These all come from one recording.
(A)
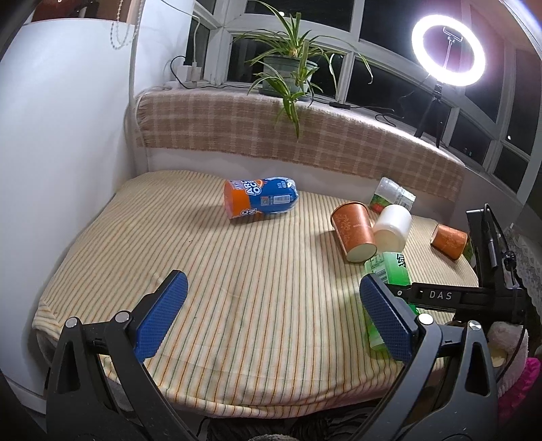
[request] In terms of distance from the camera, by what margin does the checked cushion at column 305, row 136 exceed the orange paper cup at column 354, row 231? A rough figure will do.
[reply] roughly 0.12 m
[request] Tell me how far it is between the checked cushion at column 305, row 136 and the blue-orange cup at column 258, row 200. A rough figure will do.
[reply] roughly 0.19 m
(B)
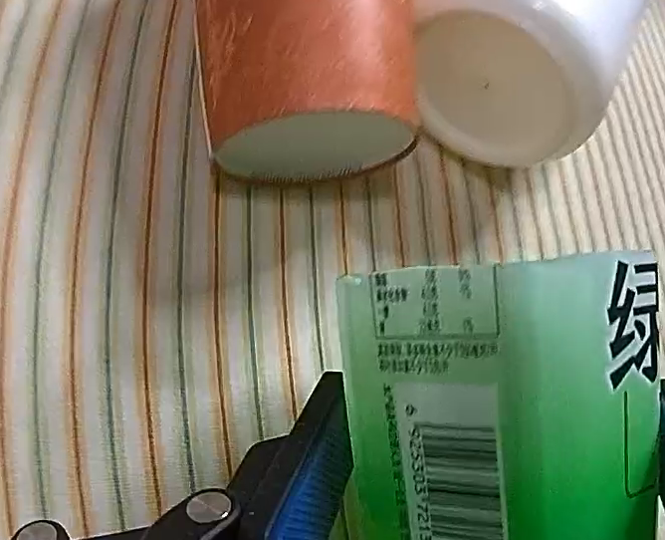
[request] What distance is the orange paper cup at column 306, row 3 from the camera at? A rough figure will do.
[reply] roughly 0.13 m
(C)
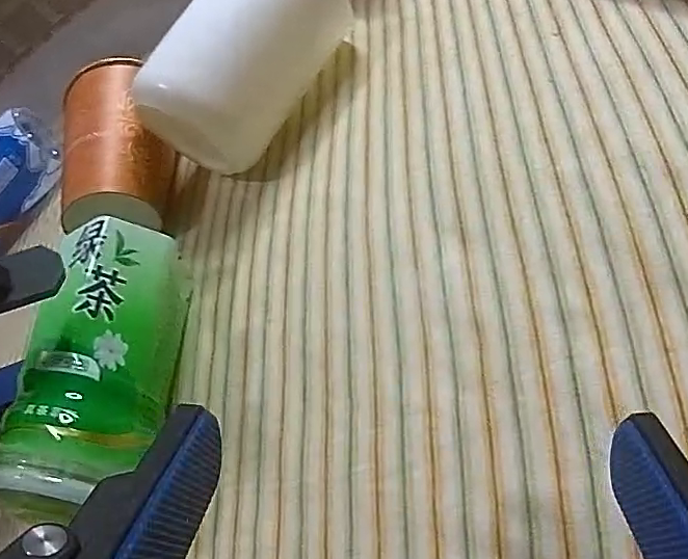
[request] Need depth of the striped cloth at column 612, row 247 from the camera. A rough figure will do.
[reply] roughly 0.18 m
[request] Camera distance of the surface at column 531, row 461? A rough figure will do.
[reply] roughly 0.16 m
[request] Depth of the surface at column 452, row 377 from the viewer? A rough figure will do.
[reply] roughly 0.19 m
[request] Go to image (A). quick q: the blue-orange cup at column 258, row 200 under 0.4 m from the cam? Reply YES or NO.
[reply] YES
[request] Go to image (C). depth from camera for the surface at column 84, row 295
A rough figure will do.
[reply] roughly 0.23 m
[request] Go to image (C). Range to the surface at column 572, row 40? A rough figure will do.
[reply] roughly 0.23 m
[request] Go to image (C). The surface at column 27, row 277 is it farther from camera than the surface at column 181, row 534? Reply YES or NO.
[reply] YES
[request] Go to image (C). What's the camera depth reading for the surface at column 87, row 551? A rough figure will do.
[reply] roughly 0.07 m
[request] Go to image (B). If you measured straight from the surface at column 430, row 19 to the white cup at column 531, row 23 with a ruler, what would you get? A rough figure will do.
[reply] roughly 0.03 m
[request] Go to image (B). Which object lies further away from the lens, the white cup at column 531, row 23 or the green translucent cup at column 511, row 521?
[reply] the white cup
